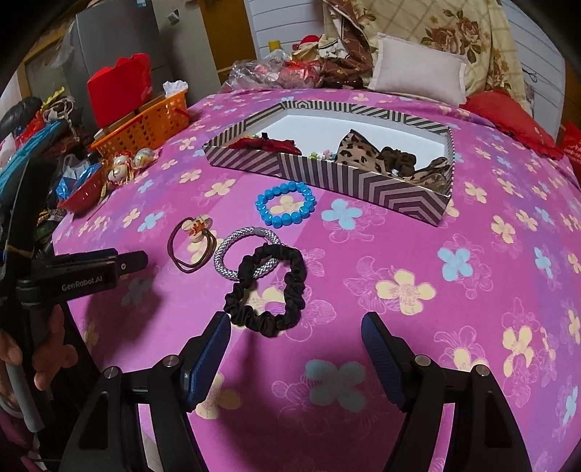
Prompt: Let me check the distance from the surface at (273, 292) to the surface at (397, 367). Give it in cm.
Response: 11.3cm

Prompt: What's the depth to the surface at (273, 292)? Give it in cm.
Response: 16.7cm

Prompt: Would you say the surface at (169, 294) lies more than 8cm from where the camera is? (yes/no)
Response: yes

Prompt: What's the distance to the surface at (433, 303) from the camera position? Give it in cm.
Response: 14.0cm

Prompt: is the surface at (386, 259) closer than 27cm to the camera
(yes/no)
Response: yes

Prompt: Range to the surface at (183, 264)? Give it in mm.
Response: 198mm

